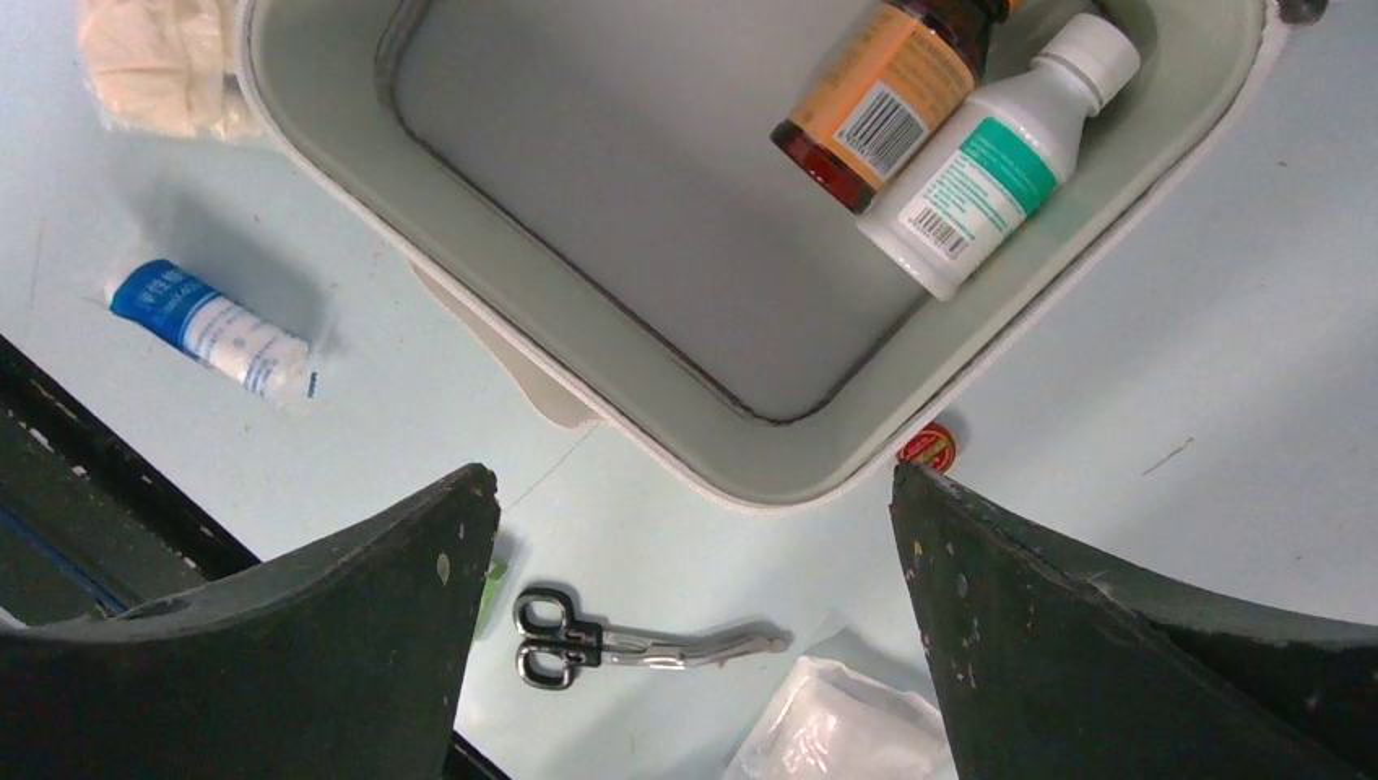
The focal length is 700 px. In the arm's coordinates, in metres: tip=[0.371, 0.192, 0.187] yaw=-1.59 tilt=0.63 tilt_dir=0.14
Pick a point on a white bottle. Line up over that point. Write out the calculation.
White bottle: pixel (996, 158)
Where the gripper would land: (738, 333)
Offset right in the image ≈ 0.089 m
Offset up in the image ≈ 0.071 m
Image right, in the arm's axes = (cos(yaw), sin(yaw)) = (cos(-1.59), sin(-1.59)) = (-0.019, -1.000)
Image up, in the arm's axes = (-sin(yaw), cos(yaw)) = (1.000, -0.019)
Move = offset right * image right + offset up * image up = 0.089 * (-0.019, -1.000) + 0.071 * (1.000, -0.019) = (0.069, -0.090) m
Target = tip + move = (0.371, 0.192) + (0.069, -0.090) = (0.440, 0.102) m
Distance to move = sqrt(0.069^2 + (-0.090)^2) = 0.113 m
Already lined up (within 0.02 m)? 0.113 >= 0.02, so no
